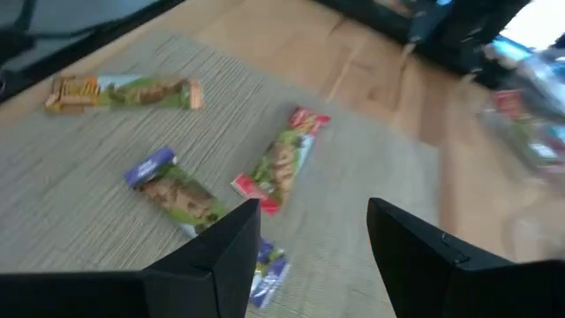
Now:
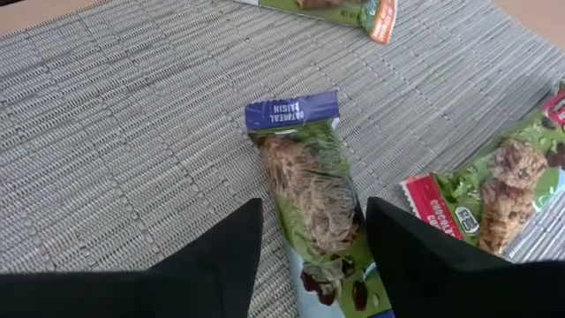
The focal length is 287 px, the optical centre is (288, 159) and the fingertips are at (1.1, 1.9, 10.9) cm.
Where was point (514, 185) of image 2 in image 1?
[280, 163]
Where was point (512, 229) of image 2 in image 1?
[286, 183]
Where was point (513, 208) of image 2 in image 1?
[283, 174]
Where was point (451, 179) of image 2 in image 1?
[254, 171]
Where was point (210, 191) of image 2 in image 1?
[127, 228]
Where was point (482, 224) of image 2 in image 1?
[274, 186]
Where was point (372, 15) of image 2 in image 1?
[187, 96]
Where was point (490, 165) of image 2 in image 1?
[268, 158]
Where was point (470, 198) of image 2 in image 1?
[265, 176]
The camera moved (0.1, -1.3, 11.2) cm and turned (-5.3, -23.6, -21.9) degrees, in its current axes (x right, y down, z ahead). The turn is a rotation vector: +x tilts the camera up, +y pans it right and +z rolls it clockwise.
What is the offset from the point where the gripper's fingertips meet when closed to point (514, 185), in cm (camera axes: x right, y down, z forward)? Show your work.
Same point in image 1: (280, 163)
Lens distortion: small
Without the rotation = (280, 163) rotated by (5.3, 23.6, 21.9) degrees = (405, 156)
Disparity in x = 405 - 514 = -109 px
Pixels from centre = 405 - 288 = 117 px
Depth = (focal length * move right - pixels from centre * move ahead) / disparity = (287 * 0.1 - 117 * 11.2) / (-109) = (28.7 - 1310.4) / (-109) = -1281.7 / (-109) = 11.8 cm
Right of the camera = (x - centre x) * depth / focal length = (514 - 288) * 11.8 / 287 = 9.3 cm
Down from the camera = (y - centre y) * depth / focal length = (185 - 159) * 11.8 / 287 = 1.1 cm
From the fingertips = (right, down, depth) - fingertips = (9.3, 1.1, 11.8) - (1.1, 1.9, 10.9) = (8.2, -0.8, 0.9) cm
Between the fingers? no
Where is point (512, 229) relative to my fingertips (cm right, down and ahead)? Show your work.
Same point in image 1: (286, 183)
Lens distortion: small
Without the rotation = (286, 183) rotated by (5.3, 23.6, 21.9) degrees = (403, 179)
Disparity in x = 403 - 512 = -109 px
Pixels from centre = 403 - 288 = 115 px
Depth = (focal length * move right - pixels from centre * move ahead) / disparity = (287 * 0.1 - 115 * 11.2) / (-109) = (28.7 - 1288) / (-109) = -1259.3 / (-109) = 11.6 cm
Right of the camera = (x - centre x) * depth / focal length = (512 - 288) * 11.6 / 287 = 9.1 cm
Down from the camera = (y - centre y) * depth / focal length = (229 - 159) * 11.6 / 287 = 2.8 cm
From the fingertips = (right, down, depth) - fingertips = (9.1, 2.8, 11.6) - (1.1, 1.9, 10.9) = (8.0, 0.9, 0.7) cm
Between the fingers? no
